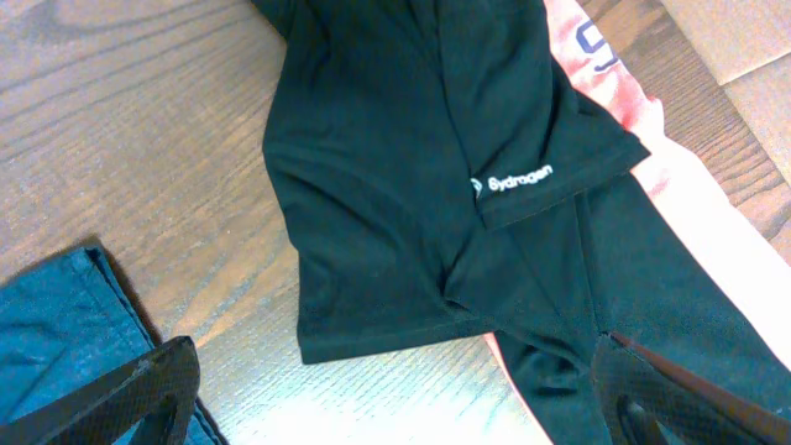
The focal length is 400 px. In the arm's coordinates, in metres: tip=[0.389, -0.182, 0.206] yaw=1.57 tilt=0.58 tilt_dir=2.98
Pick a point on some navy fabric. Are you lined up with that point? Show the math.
Navy fabric: at (72, 329)
Spot straight below the gripper: (364, 307)
Offset right in the picture ~ -0.208 m
Offset up in the picture ~ -0.016 m
Picture right, in the arm's axes = (cos(yaw), sin(yaw)) = (cos(1.57), sin(1.57)) = (0.001, 1.000)
Picture up, in the arm's axes = (-sin(yaw), cos(yaw)) = (-1.000, 0.001)
Move = offset right * picture right + offset up * picture up = -0.208 * (0.001, 1.000) + (-0.016) * (-1.000, 0.001) = (0.016, -0.208) m
New position = tip + move = (0.389, -0.182) + (0.016, -0.208) = (0.405, -0.390) m
Distance to move = sqrt(0.016**2 + (-0.208)**2) = 0.209 m
Lined up (within 0.02 m)? 0.209 >= 0.02, so no
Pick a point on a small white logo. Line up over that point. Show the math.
Small white logo: at (498, 184)
Spot straight below the gripper: (364, 307)
Offset right in the picture ~ 0.099 m
Offset up in the picture ~ 0.091 m
Picture right, in the arm's axes = (cos(yaw), sin(yaw)) = (cos(1.57), sin(1.57)) = (0.001, 1.000)
Picture up, in the arm's axes = (-sin(yaw), cos(yaw)) = (-1.000, 0.001)
Move = offset right * picture right + offset up * picture up = 0.099 * (0.001, 1.000) + 0.091 * (-1.000, 0.001) = (-0.091, 0.099) m
New position = tip + move = (0.389, -0.182) + (-0.091, 0.099) = (0.298, -0.083) m
Distance to move = sqrt((-0.091)**2 + 0.099**2) = 0.134 m
Already lined up (within 0.02 m)? 0.134 >= 0.02, so no
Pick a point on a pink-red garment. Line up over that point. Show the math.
Pink-red garment: at (729, 247)
Spot straight below the gripper: (364, 307)
Offset right in the picture ~ 0.307 m
Offset up in the picture ~ 0.047 m
Picture right, in the arm's axes = (cos(yaw), sin(yaw)) = (cos(1.57), sin(1.57)) = (0.001, 1.000)
Picture up, in the arm's axes = (-sin(yaw), cos(yaw)) = (-1.000, 0.001)
Move = offset right * picture right + offset up * picture up = 0.307 * (0.001, 1.000) + 0.047 * (-1.000, 0.001) = (-0.047, 0.307) m
New position = tip + move = (0.389, -0.182) + (-0.047, 0.307) = (0.342, 0.125) m
Distance to move = sqrt((-0.047)**2 + 0.307**2) = 0.311 m
Already lined up (within 0.02 m)? 0.311 >= 0.02, so no
